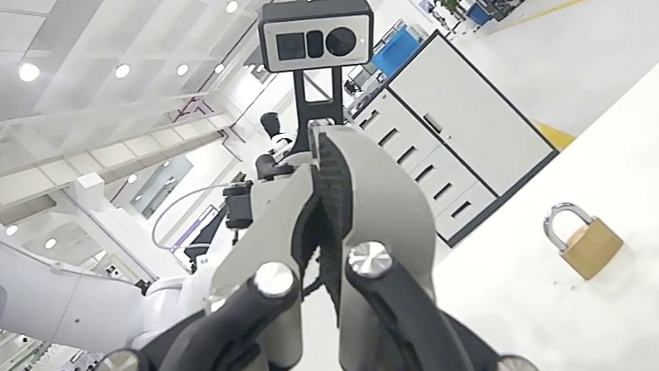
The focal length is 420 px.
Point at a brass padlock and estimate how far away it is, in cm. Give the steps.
Position in the image: (593, 244)
Edges: (560, 255), (596, 217)
Size in the image = sqrt((596 - 560)**2 + (255 - 217)**2) = 52 px
Real size ~ 4.2 cm
Distance from the camera = focal length * real size / size in the image = 420 * 4.2 / 52 = 33.9 cm
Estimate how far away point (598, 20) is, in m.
3.050
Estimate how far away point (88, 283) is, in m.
0.515
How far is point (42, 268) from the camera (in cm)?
49.6
